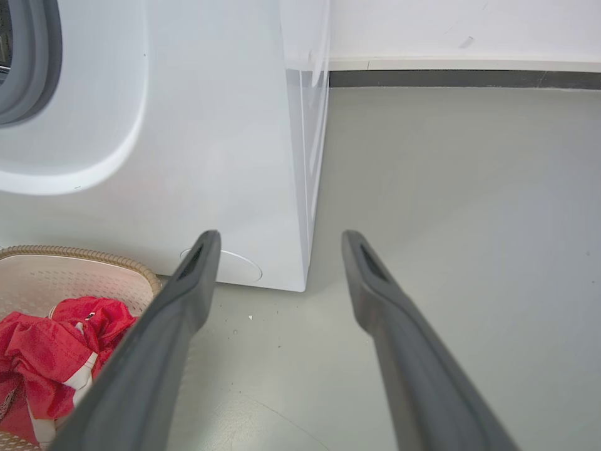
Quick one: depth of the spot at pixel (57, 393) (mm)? 334 millimeters.
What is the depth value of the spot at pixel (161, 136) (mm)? 234 millimeters.
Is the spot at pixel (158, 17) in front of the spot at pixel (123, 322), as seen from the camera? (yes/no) Yes.
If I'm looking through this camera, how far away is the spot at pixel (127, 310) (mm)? 416 millimeters.
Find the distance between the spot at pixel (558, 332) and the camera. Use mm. 445 millimeters.
